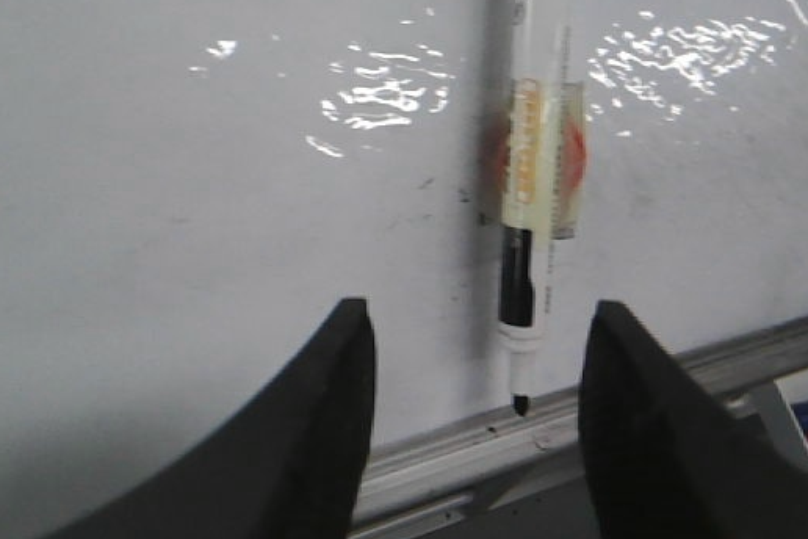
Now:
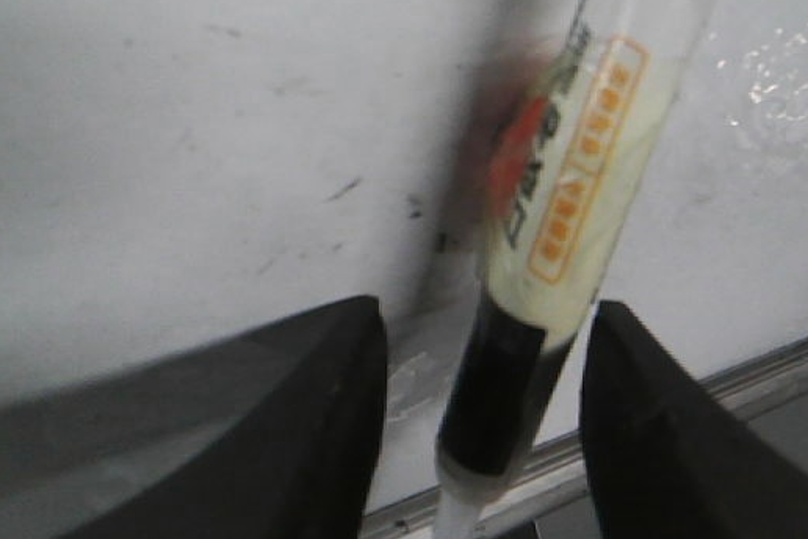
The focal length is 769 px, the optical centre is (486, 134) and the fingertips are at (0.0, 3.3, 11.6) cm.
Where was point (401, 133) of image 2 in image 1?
[449, 153]
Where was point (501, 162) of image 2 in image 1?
[498, 156]
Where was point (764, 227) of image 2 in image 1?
[704, 224]
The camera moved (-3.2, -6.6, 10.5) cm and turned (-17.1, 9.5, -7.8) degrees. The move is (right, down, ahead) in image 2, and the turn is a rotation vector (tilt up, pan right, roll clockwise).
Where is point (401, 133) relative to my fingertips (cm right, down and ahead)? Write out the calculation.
Match in image 1: (449, 153)
Lens distortion: small
With the camera's turn undone = (449, 153) rotated by (17.1, -9.5, 7.8) degrees = (328, -99)
Disparity in y = -99 − 133 = -232 px
Pixels from centre = -99 − 134 = -233 px
Depth = (focal length × move down − pixels from centre × move ahead) ÷ disparity = (769 × (-6.6) − (-233) × 10.5) ÷ (-232) = (-5075.4 − (-2446.5)) ÷ (-232) = -2628.9 ÷ (-232) = 11.3 cm
Right of the camera = (x − centre x) × depth ÷ focal length = (401 − 486) × 11.3 ÷ 769 = -1.2 cm
Down from the camera = (y − centre y) × depth ÷ focal length = (133 − 134) × 11.3 ÷ 769 = 0.0 cm
From the fingertips = (right, down, depth) − fingertips = (-1.2, 0.0, 11.3) − (0.0, 3.3, 11.6) = (-1.2, -3.3, -0.3) cm
Between the fingers? no
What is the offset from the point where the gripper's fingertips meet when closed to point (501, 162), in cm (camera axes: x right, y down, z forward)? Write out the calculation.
Match in image 1: (498, 156)
Lens distortion: small
With the camera's turn undone = (498, 156) rotated by (17.1, -9.5, 7.8) degrees = (380, -87)
Disparity in y = -87 − 162 = -249 px
Pixels from centre = -87 − 134 = -221 px
Depth = (focal length × move down − pixels from centre × move ahead) ÷ disparity = (769 × (-6.6) − (-221) × 10.5) ÷ (-249) = (-5075.4 − (-2320.5)) ÷ (-249) = -2754.9 ÷ (-249) = 11.1 cm
Right of the camera = (x − centre x) × depth ÷ focal length = (501 − 486) × 11.1 ÷ 769 = 0.2 cm
Down from the camera = (y − centre y) × depth ÷ focal length = (162 − 134) × 11.1 ÷ 769 = 0.4 cm
From the fingertips = (right, down, depth) − fingertips = (0.2, 0.4, 11.1) − (0.0, 3.3, 11.6) = (0.2, -2.9, -0.5) cm
Between the fingers? no
